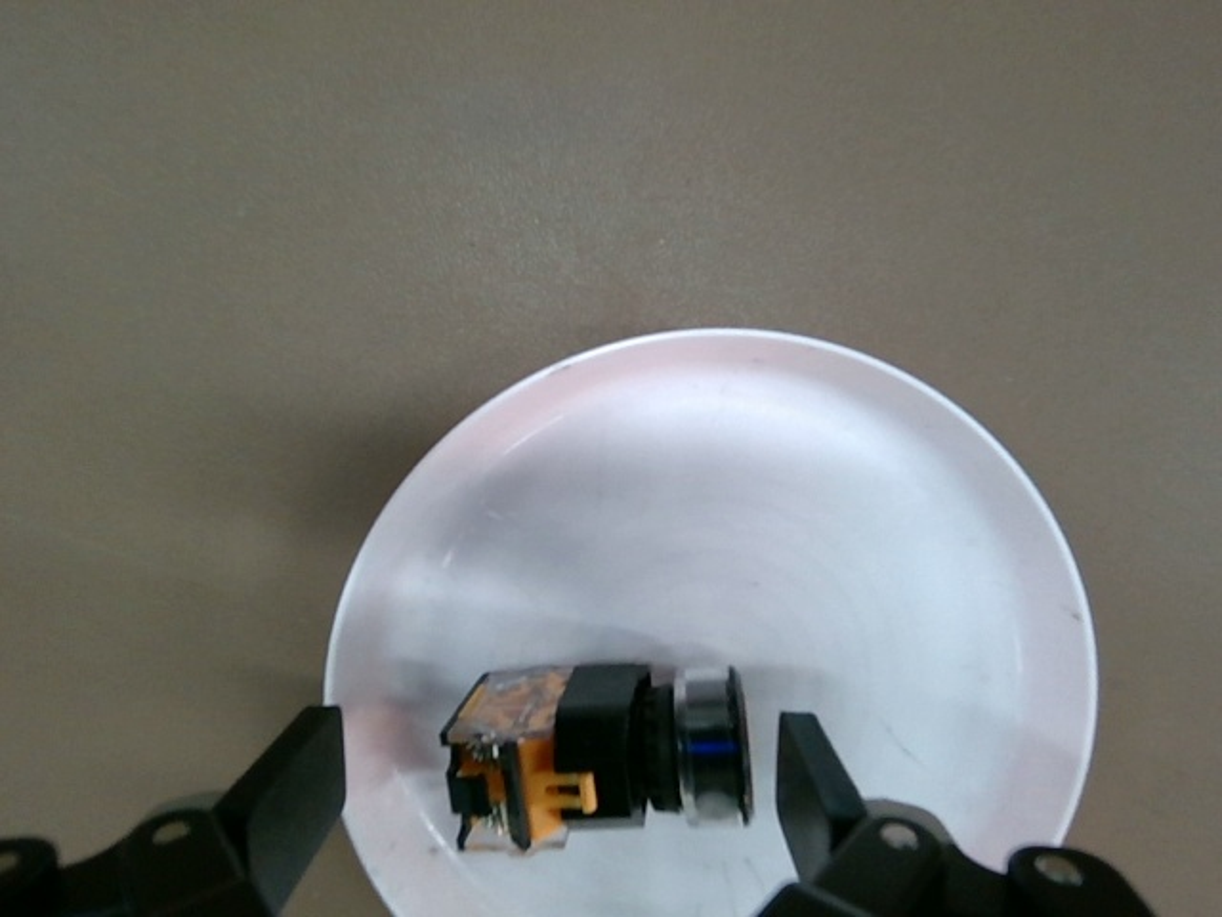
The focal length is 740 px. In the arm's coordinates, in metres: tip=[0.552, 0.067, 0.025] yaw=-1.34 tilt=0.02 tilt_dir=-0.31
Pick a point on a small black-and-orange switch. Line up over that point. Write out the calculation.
Small black-and-orange switch: at (592, 751)
Going straight down, the gripper lands at: (566, 730)
Offset right in the picture ≈ 0.005 m
Offset up in the picture ≈ -0.003 m
Picture right, in the arm's axes = (cos(yaw), sin(yaw)) = (cos(-1.34), sin(-1.34)) = (0.229, -0.973)
Picture up, in the arm's axes = (-sin(yaw), cos(yaw)) = (0.973, 0.229)
Move = offset right × picture right + offset up × picture up = 0.005 × (0.229, -0.973) + (-0.003) × (0.973, 0.229) = (-0.002, -0.006) m
Goal = tip + move = (0.552, 0.067) + (-0.002, -0.006) = (0.550, 0.061) m
Length of the move = √((-0.002)² + (-0.006)²) = 0.006 m
Lined up before moving (within 0.02 m)? 0.006 < 0.02, so yes
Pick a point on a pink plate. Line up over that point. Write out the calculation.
Pink plate: at (804, 495)
Going straight down, the gripper lands at: (566, 730)
Offset right in the picture ≈ 0.059 m
Offset up in the picture ≈ 0.048 m
Picture right, in the arm's axes = (cos(yaw), sin(yaw)) = (cos(-1.34), sin(-1.34)) = (0.229, -0.973)
Picture up, in the arm's axes = (-sin(yaw), cos(yaw)) = (0.973, 0.229)
Move = offset right × picture right + offset up × picture up = 0.059 × (0.229, -0.973) + 0.048 × (0.973, 0.229) = (0.060, -0.046) m
Goal = tip + move = (0.552, 0.067) + (0.060, -0.046) = (0.612, 0.021) m
Length of the move = √(0.060² + (-0.046)²) = 0.076 m
Lined up before moving (within 0.02 m)? 0.076 ≥ 0.02, so no
